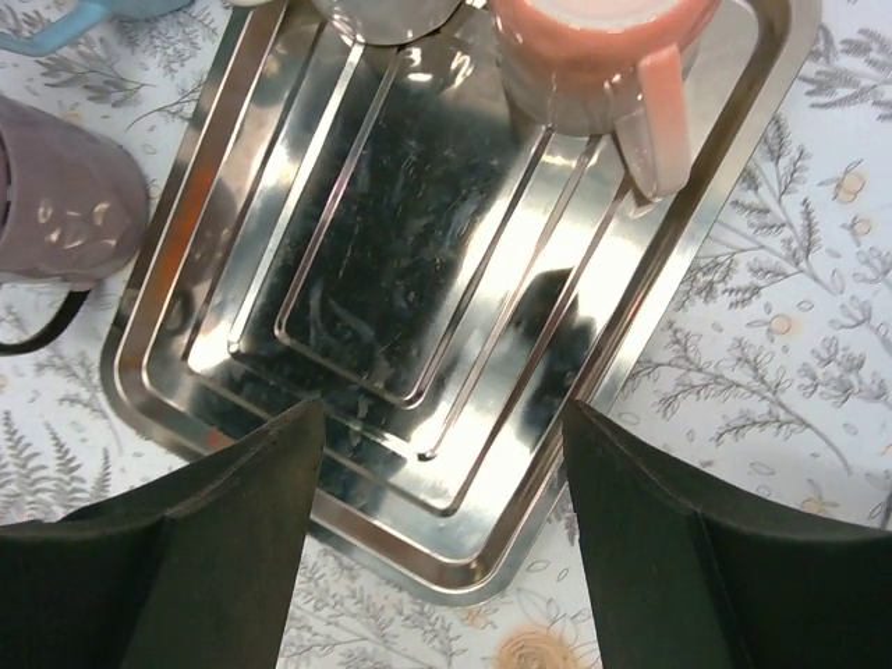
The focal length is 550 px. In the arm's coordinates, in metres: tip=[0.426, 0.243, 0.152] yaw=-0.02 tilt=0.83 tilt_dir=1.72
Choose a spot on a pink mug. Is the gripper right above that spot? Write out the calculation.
Pink mug: pixel (600, 63)
Going straight down, the gripper lands at: (491, 363)
Offset right in the image ≈ 0.045 m
Offset up in the image ≈ 0.110 m
Image right, in the arm's axes = (cos(yaw), sin(yaw)) = (cos(-0.02), sin(-0.02)) = (1.000, -0.020)
Image up, in the arm's axes = (-sin(yaw), cos(yaw)) = (0.020, 1.000)
Move = offset right * image right + offset up * image up = 0.045 * (1.000, -0.020) + 0.110 * (0.020, 1.000) = (0.047, 0.109) m
New position = tip + move = (0.426, 0.243) + (0.047, 0.109) = (0.473, 0.352) m
Length of the move = sqrt(0.047^2 + 0.109^2) = 0.119 m
Lined up (within 0.02 m)? 0.119 >= 0.02, so no
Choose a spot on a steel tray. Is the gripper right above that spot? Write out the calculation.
Steel tray: pixel (418, 265)
Going straight down, the gripper lands at: (491, 363)
Offset right in the image ≈ -0.037 m
Offset up in the image ≈ 0.050 m
Image right, in the arm's axes = (cos(yaw), sin(yaw)) = (cos(-0.02), sin(-0.02)) = (1.000, -0.020)
Image up, in the arm's axes = (-sin(yaw), cos(yaw)) = (0.020, 1.000)
Move = offset right * image right + offset up * image up = -0.037 * (1.000, -0.020) + 0.050 * (0.020, 1.000) = (-0.036, 0.051) m
New position = tip + move = (0.426, 0.243) + (-0.036, 0.051) = (0.390, 0.294) m
Length of the move = sqrt((-0.036)^2 + 0.051^2) = 0.062 m
Lined up (within 0.02 m)? 0.062 >= 0.02, so no
